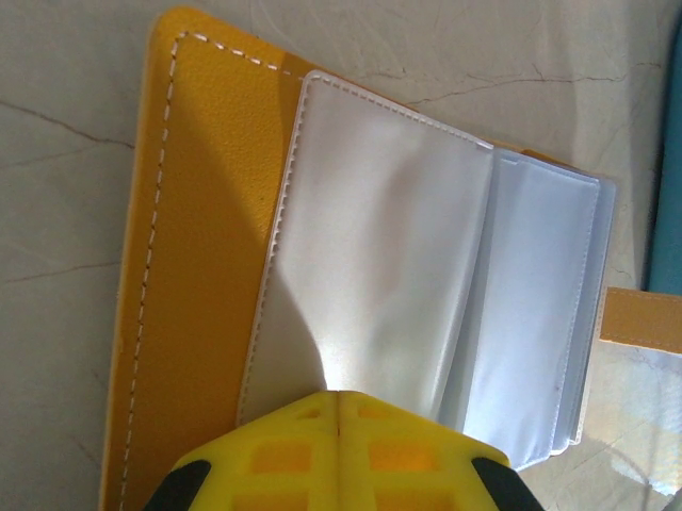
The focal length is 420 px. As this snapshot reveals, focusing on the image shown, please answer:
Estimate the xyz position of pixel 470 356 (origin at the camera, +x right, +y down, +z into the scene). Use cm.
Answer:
(3.6, 2.6, 11.1)

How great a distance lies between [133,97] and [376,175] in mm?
47

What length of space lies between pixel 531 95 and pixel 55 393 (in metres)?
0.141

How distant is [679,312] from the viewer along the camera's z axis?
0.147 meters

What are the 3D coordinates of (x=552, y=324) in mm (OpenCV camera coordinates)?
(69, 21, 132)

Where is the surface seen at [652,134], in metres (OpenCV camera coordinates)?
(0.145, -0.056, 0.189)

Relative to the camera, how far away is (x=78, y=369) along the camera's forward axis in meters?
0.066

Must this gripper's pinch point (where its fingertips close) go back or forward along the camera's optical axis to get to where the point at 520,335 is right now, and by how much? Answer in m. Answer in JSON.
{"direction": "forward", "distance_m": 0.030}

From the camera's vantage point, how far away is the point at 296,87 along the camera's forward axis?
74mm

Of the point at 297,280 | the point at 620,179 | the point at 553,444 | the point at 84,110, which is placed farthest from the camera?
the point at 620,179

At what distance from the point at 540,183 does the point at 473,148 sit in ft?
0.093

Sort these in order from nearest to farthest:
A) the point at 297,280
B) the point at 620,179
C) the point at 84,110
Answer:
the point at 84,110 < the point at 297,280 < the point at 620,179

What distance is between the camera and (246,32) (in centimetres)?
6.9

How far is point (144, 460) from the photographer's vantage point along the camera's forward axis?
72 mm

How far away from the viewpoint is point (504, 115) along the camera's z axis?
0.399 feet

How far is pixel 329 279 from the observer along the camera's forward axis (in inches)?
3.37

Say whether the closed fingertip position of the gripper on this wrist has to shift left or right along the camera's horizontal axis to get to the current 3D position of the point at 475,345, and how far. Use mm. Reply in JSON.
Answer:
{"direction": "right", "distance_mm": 37}

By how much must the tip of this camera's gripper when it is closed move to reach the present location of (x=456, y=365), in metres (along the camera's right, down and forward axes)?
(0.031, -0.006, 0.018)

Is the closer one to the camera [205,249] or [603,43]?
[205,249]

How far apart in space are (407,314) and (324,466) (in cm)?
4.6

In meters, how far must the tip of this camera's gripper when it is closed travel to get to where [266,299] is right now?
0.033

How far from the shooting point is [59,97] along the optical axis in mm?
59

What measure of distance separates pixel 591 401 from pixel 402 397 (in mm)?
144

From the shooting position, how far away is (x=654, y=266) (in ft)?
0.674

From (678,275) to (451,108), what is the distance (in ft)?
0.552

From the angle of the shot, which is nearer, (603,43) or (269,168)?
(269,168)
